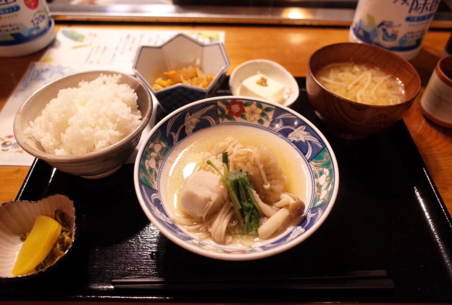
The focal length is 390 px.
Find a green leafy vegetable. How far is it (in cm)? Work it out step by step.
Pixel: (240, 195)
Edge pixels: (222, 154), (256, 231)
Span in the image = sqrt((256 - 222)**2 + (231 - 154)**2) = 84 px
Real span ~ 7.1 cm
Distance from the camera = focal length * real span / span in the image = 390 * 7.1 / 84 = 33.0 cm
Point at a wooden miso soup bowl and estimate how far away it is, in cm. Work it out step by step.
Pixel: (350, 110)
Edge pixels: (308, 93), (420, 86)
Span in the image = sqrt((420 - 308)**2 + (93 - 86)**2) = 112 px
Real span ~ 11.6 cm
Distance from the camera = focal length * real span / span in the image = 390 * 11.6 / 112 = 40.4 cm
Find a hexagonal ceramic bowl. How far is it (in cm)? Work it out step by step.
Pixel: (179, 60)
Edge pixels: (135, 74), (229, 63)
Span in the image = sqrt((229 - 135)**2 + (74 - 63)**2) = 95 px
Real span ~ 11.7 cm
Distance from the camera = focal length * real span / span in the image = 390 * 11.7 / 95 = 48.0 cm
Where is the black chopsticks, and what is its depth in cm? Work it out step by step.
Pixel: (267, 281)
Edge pixels: (114, 283), (392, 281)
Span in the image = sqrt((392 - 114)**2 + (283 - 281)**2) = 278 px
Real span ~ 21.6 cm
Distance from the camera = focal length * real span / span in the image = 390 * 21.6 / 278 = 30.3 cm
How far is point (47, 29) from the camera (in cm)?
57.0
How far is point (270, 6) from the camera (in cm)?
67.7
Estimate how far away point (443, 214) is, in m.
0.358
